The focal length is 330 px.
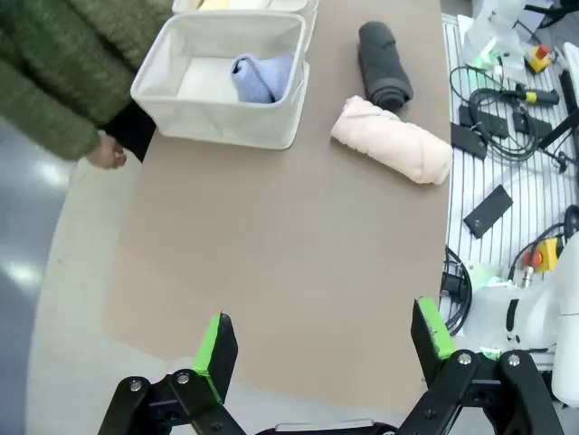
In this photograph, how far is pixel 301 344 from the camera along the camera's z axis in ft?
1.68

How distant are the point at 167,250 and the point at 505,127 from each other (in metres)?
0.88

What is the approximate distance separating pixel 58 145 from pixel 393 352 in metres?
0.72

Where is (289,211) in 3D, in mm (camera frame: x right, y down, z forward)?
(1, -18, 569)

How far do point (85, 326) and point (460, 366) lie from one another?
1761mm

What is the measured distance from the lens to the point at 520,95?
728 millimetres

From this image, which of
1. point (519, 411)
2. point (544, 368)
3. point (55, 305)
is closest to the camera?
point (519, 411)

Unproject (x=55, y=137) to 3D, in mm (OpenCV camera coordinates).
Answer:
(-442, -161, 497)

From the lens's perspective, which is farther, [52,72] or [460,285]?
[460,285]

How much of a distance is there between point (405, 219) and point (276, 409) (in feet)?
3.61

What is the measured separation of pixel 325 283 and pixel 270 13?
1.624ft

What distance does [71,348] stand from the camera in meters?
1.36

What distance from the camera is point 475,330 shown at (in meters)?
0.59

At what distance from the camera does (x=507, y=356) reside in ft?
0.29

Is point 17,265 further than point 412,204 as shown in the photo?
Yes

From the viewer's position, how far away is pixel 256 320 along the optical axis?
527mm

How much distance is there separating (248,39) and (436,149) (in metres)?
0.42

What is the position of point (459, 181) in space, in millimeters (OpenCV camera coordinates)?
(413, -98, 718)

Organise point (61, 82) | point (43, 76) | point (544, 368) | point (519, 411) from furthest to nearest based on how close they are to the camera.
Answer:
point (544, 368) → point (61, 82) → point (43, 76) → point (519, 411)

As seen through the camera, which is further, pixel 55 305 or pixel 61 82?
pixel 55 305

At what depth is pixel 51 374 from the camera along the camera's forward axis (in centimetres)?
132.9

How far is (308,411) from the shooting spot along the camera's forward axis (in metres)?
1.24

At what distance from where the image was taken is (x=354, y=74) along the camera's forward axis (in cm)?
63.4
